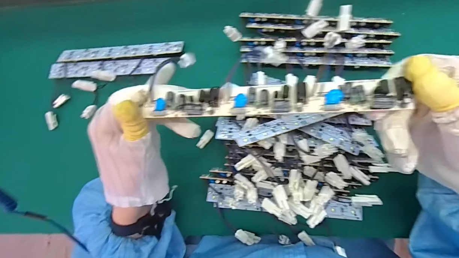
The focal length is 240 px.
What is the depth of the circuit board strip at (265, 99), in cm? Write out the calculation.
Endpoints: (145, 103), (409, 93)
True size ≈ 18.9 cm
Size in pixels = √((409 - 145)² + (103 - 93)²) = 264 px
Depth = focal length × true size / size in pixels = 240 × 18.9 / 264 = 17.2 cm
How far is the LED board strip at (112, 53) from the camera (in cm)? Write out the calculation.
Endpoints: (58, 57), (183, 47)
True size ≈ 18.8 cm
Size in pixels = √((183 - 58)² + (57 - 47)²) = 125 px
Depth = focal length × true size / size in pixels = 240 × 18.8 / 125 = 36.1 cm
